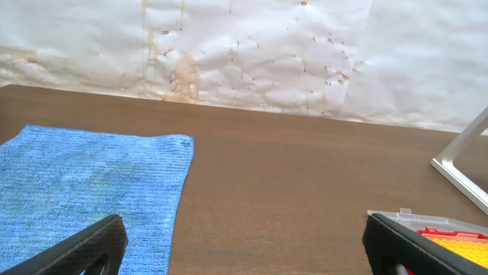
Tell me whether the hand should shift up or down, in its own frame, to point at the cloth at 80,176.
down
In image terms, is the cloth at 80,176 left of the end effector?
yes
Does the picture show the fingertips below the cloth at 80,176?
yes
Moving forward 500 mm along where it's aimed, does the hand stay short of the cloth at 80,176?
no
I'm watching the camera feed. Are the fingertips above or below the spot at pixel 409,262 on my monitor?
above
